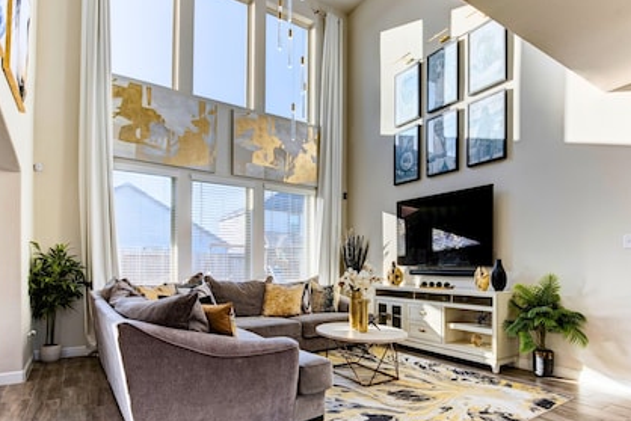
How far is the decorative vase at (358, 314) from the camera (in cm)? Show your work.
Edge pixels: (359, 290), (358, 332)
True size ~ 37.8 cm
Size in pixels = sqrt((359 - 358)**2 + (332 - 290)**2) = 42 px
Focal length ~ 400 px
Distance from the camera = focal length * true size / size in pixels = 400 * 37.8 / 42 = 360.0 cm
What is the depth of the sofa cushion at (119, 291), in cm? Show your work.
Edge pixels: (100, 295), (137, 286)
True size ~ 31.9 cm
Size in pixels = sqrt((137 - 100)**2 + (295 - 286)**2) = 38 px
Distance from the camera = focal length * true size / size in pixels = 400 * 31.9 / 38 = 335.8 cm
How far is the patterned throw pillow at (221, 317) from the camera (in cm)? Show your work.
Edge pixels: (203, 312), (234, 312)
True size ~ 18.7 cm
Size in pixels = 234 - 203 = 31 px
Distance from the camera = focal length * true size / size in pixels = 400 * 18.7 / 31 = 241.3 cm
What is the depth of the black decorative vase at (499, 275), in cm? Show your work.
Edge pixels: (498, 258), (498, 291)
True size ~ 34.5 cm
Size in pixels = 291 - 258 = 33 px
Distance from the camera = focal length * true size / size in pixels = 400 * 34.5 / 33 = 418.2 cm
